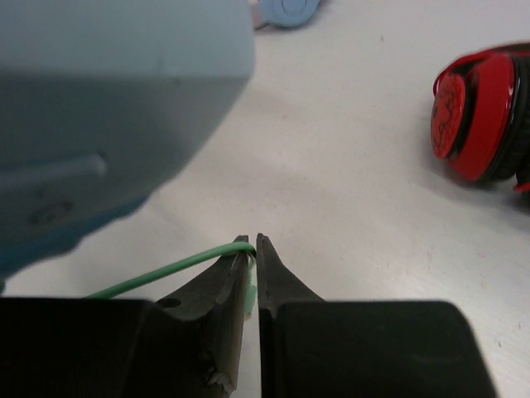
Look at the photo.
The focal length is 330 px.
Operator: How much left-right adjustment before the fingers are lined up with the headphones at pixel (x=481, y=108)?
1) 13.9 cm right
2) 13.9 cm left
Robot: 1
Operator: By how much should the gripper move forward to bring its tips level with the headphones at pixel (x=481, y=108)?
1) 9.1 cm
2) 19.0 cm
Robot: 1
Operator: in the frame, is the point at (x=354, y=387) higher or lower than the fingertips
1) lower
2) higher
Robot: 1
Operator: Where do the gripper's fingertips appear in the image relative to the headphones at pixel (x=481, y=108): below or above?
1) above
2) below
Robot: 2
